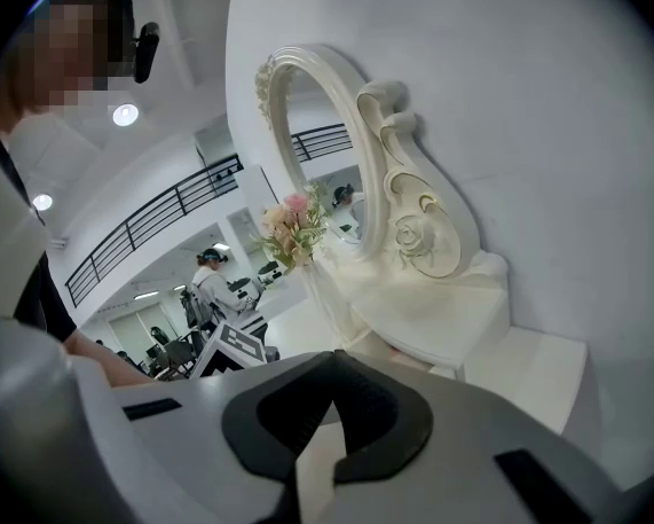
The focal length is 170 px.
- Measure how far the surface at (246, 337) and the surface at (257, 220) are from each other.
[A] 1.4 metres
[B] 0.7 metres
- [A]
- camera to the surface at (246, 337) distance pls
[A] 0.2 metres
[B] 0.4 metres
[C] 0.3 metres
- [A]
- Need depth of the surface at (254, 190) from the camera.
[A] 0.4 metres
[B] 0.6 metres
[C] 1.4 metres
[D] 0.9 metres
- [C]
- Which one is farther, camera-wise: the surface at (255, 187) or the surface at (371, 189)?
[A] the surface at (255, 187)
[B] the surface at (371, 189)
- [A]
